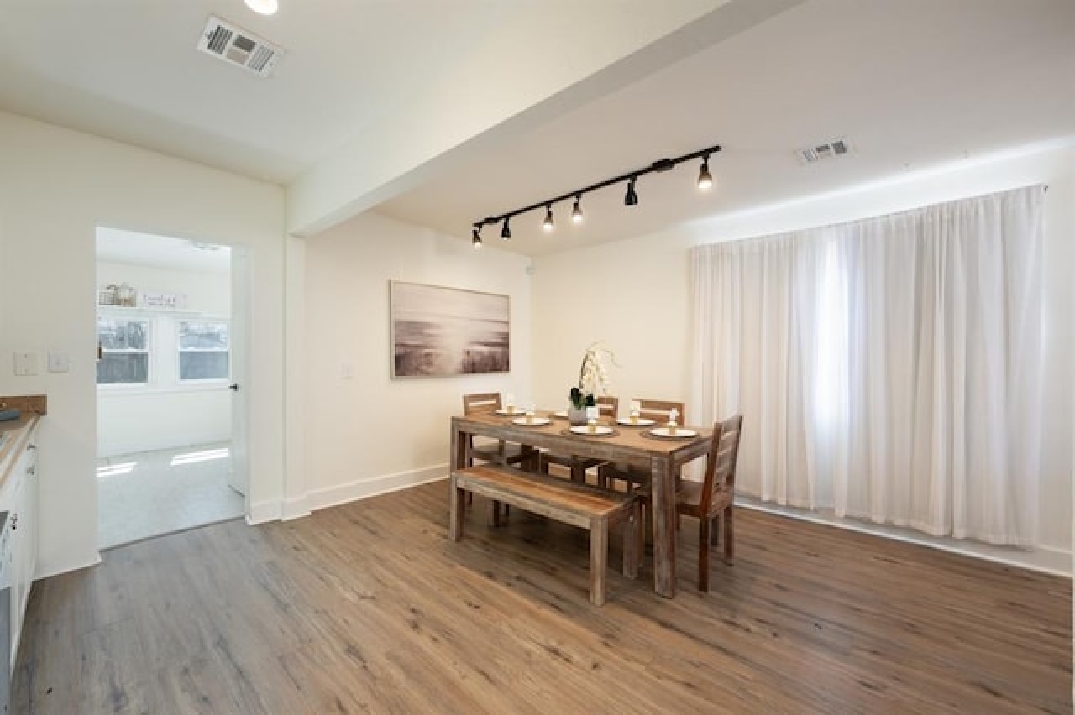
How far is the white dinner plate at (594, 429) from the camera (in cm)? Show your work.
Opposite edges: (569, 428), (614, 431)
True span ≈ 29.3 cm
Apparent span = √((614 − 569)² + (431 − 428)²) = 45 px
Focal length ≈ 450 px
Distance from the camera = focal length × true span / apparent span = 450 × 29.3 / 45 = 293.0 cm
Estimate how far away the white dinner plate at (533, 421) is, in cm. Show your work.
Opposite edges: (511, 420), (551, 422)
True span ≈ 29.2 cm
Apparent span = √((551 − 511)² + (422 − 420)²) = 40 px
Distance from the camera = focal length × true span / apparent span = 450 × 29.2 / 40 = 328.5 cm
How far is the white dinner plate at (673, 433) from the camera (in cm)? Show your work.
Opposite edges: (648, 431), (698, 435)
True span ≈ 31.3 cm
Apparent span = √((698 − 648)² + (435 − 431)²) = 50 px
Distance from the camera = focal length × true span / apparent span = 450 × 31.3 / 50 = 281.7 cm
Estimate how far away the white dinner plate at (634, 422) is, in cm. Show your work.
Opposite edges: (616, 421), (656, 422)
True span ≈ 29.7 cm
Apparent span = √((656 − 616)² + (422 − 421)²) = 40 px
Distance from the camera = focal length × true span / apparent span = 450 × 29.7 / 40 = 334.1 cm
